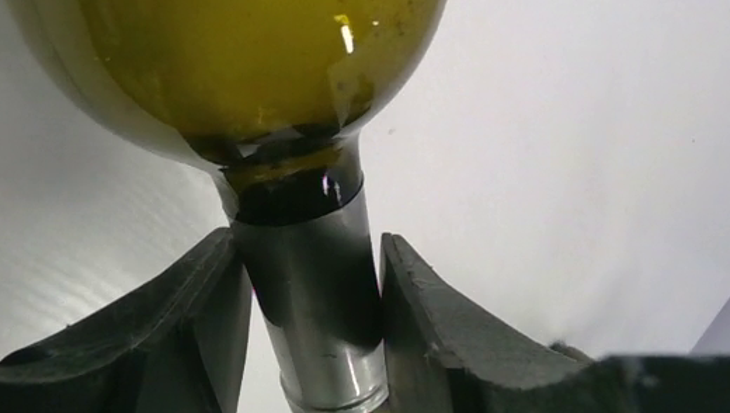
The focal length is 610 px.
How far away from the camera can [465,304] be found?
9.9 cm

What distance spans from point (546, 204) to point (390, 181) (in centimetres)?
14.8

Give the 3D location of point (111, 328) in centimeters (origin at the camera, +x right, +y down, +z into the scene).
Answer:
(-3.5, 1.7, 8.3)

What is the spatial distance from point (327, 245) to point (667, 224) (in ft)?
1.674

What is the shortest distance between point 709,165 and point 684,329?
0.983ft

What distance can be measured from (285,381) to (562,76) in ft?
0.804

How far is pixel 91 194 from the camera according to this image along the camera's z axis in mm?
176

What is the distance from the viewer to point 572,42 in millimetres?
313

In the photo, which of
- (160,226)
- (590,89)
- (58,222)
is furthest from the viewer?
(590,89)

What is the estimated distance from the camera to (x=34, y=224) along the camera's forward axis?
0.168m

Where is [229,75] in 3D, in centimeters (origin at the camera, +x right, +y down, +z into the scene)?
(-1.9, -1.8, 8.2)

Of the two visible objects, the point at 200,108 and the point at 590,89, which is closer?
the point at 200,108

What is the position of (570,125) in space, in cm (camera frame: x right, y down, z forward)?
(11.7, -4.6, 35.1)

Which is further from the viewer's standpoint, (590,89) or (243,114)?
(590,89)

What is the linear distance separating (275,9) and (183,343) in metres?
0.048

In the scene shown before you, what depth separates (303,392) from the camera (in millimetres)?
135

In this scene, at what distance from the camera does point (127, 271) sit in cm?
19.6

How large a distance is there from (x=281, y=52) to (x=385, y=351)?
2.91 inches

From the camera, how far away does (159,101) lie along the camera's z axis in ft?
0.277

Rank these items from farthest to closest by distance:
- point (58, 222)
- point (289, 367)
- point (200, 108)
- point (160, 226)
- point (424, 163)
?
point (424, 163) → point (160, 226) → point (58, 222) → point (289, 367) → point (200, 108)

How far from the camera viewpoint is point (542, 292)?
42.8cm

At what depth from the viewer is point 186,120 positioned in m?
0.087

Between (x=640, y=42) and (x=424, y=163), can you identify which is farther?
(x=640, y=42)
